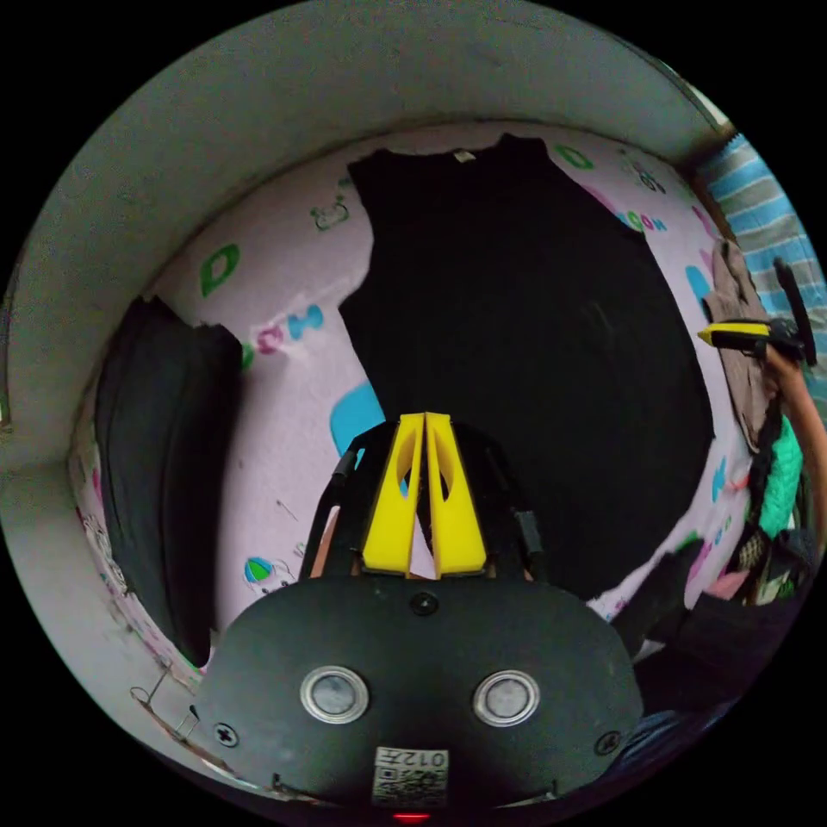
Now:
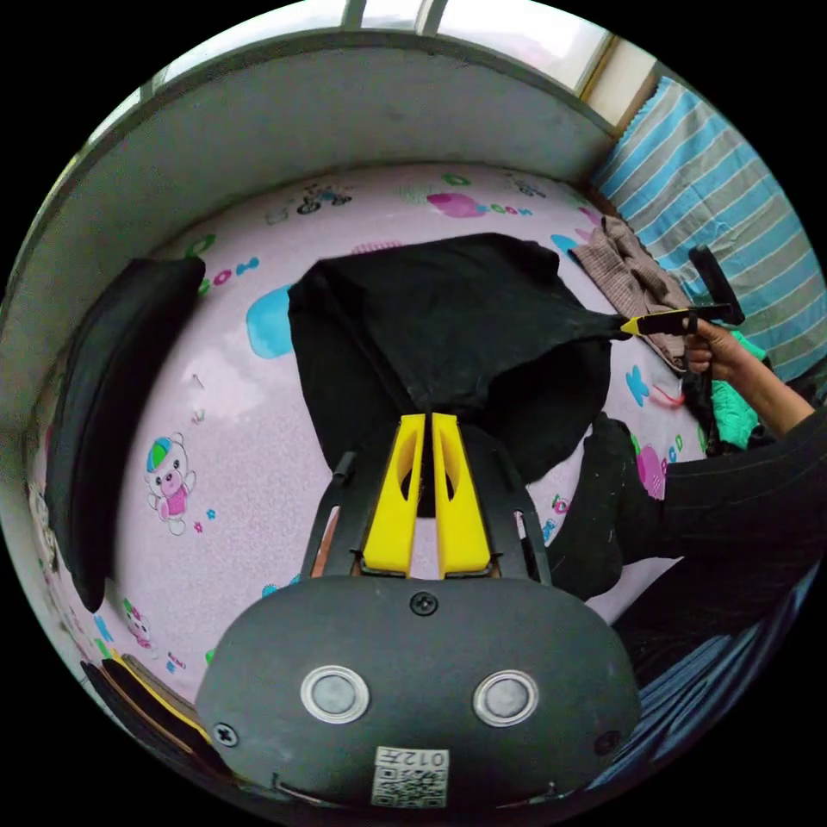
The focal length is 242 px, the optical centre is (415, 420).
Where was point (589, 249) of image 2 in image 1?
[720, 300]
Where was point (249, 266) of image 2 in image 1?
[308, 322]
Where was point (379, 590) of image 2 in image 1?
on the gripper
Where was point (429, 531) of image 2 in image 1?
hidden
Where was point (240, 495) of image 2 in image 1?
hidden
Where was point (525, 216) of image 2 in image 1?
[660, 234]
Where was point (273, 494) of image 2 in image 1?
hidden
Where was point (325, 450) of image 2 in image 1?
hidden
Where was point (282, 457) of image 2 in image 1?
hidden
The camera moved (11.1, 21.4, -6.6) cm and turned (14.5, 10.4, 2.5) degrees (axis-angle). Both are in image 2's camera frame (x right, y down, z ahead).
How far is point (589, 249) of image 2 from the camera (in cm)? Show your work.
Match in image 1: (720, 300)
Lens distortion: too large to triangulate
Depth by eye ~ 39.2 cm
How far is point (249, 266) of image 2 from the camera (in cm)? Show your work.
Match in image 1: (308, 322)
Lens distortion: too large to triangulate
Depth by eye ~ 29.7 cm
